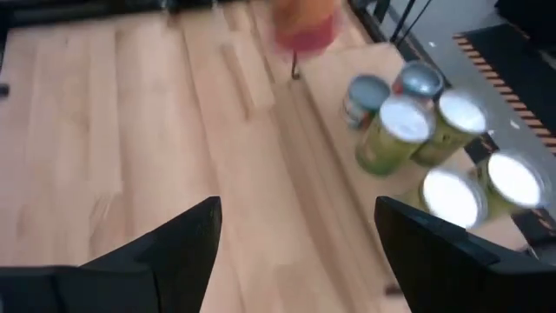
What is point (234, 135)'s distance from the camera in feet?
1.579

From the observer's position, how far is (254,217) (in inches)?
16.43

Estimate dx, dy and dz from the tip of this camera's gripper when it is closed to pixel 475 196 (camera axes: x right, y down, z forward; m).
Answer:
(0.203, 0.021, 0.192)

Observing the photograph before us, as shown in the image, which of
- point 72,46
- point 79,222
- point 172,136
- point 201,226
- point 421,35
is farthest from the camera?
point 421,35

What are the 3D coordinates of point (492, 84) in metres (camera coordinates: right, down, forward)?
(1.363, -0.471, 1.777)

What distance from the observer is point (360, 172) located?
0.414 meters

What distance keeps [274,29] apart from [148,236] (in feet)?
0.648

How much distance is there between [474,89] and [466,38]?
1.627 ft

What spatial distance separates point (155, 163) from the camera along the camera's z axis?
44.7 centimetres

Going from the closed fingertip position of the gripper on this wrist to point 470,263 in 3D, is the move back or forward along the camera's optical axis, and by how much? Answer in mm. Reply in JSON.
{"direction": "back", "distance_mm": 47}

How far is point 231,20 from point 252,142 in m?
0.315

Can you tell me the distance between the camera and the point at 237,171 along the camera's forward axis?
0.450 metres

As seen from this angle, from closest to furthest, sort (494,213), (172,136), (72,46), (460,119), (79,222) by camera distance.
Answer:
1. (494,213)
2. (460,119)
3. (79,222)
4. (172,136)
5. (72,46)

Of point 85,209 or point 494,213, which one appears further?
point 85,209

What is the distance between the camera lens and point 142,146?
1.510 ft

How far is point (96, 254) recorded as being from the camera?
14.96 inches

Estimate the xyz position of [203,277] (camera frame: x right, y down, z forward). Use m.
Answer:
(-0.022, 0.036, 0.087)

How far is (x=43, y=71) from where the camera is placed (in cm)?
52.1

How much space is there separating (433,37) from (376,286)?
212.0cm

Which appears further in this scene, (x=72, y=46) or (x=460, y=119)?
(x=72, y=46)

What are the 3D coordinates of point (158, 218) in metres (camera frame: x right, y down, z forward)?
(-0.170, 0.085, 0.408)

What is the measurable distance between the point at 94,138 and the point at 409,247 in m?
0.510

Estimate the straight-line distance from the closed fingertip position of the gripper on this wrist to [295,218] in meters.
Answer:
0.319

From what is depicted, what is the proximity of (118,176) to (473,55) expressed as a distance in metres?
2.272

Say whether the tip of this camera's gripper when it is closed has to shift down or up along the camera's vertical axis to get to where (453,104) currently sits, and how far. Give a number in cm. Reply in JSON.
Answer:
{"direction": "up", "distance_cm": 8.8}

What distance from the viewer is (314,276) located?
1.264 feet

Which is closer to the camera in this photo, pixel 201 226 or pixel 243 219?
pixel 201 226
